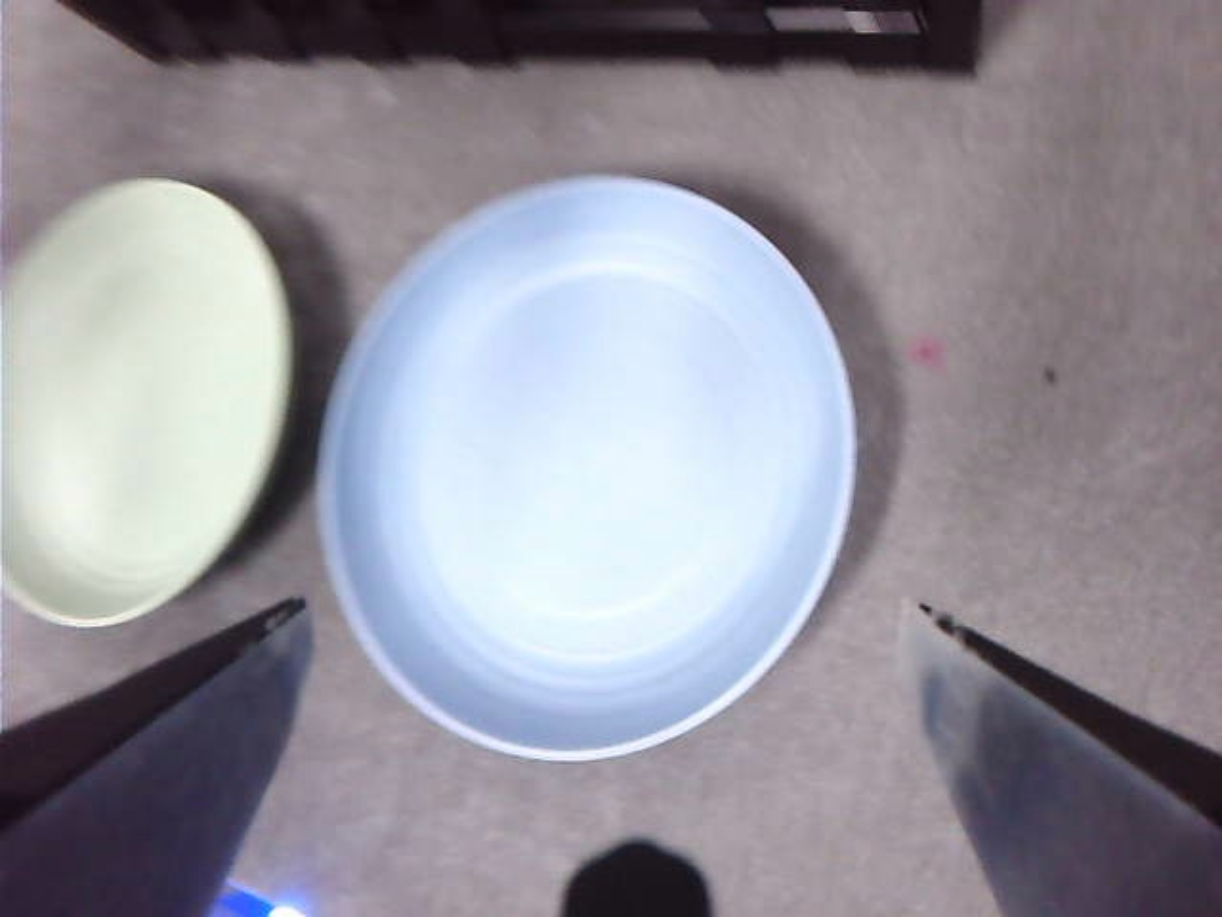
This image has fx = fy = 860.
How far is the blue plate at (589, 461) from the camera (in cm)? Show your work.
Actual size ≈ 20.0 cm
Edges: (587, 178), (587, 759)
Size in pixels = 759 − 178 = 581 px
Depth = focal length × actual size / size in pixels = 860 × 20.0 / 581 = 29.6 cm
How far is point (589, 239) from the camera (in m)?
0.330
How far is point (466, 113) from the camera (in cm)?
36.5
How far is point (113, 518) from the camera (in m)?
0.406
